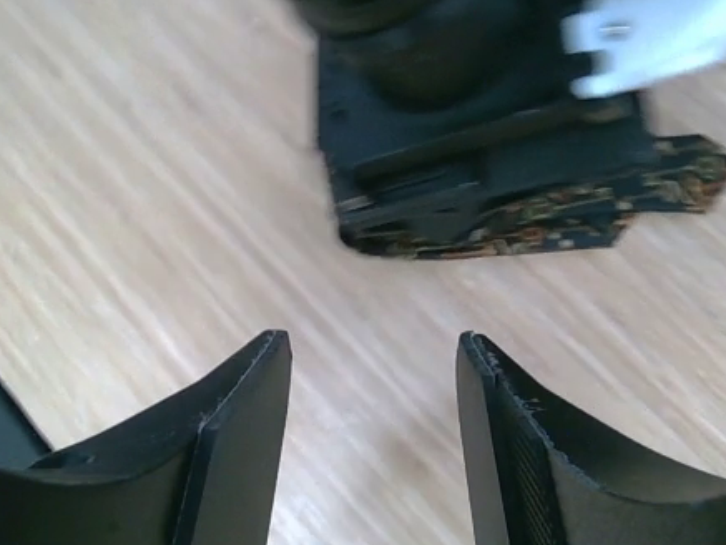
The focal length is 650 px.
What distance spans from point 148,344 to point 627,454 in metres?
0.254

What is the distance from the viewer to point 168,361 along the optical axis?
11.65 inches

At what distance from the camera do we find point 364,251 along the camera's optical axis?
11.49 inches

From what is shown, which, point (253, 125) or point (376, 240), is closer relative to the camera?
point (376, 240)

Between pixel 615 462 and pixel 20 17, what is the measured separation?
38.3cm

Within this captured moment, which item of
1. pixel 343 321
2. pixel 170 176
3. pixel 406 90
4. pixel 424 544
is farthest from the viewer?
pixel 170 176

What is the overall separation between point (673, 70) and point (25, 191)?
297mm

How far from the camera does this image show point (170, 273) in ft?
1.004

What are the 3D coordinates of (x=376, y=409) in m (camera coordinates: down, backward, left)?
(0.059, -0.280, -0.006)

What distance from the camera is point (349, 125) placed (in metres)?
0.197

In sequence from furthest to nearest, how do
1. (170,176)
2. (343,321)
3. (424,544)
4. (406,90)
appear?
(170,176)
(343,321)
(424,544)
(406,90)

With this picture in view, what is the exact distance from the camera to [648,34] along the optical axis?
6.01 inches

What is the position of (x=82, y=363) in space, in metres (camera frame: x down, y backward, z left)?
(0.041, -0.300, 0.128)

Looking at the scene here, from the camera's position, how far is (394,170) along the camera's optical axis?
19.5 cm

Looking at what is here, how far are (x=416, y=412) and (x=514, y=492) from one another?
187 mm

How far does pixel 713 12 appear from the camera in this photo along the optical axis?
14.2 centimetres

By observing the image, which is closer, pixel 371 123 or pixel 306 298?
pixel 371 123

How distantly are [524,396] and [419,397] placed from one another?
17.7 cm

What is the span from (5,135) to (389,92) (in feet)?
0.810

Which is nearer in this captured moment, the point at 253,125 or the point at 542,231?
the point at 542,231

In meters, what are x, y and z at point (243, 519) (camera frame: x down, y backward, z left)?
(0.039, -0.104, 0.019)

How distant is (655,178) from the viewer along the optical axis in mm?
283

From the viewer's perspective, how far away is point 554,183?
184mm
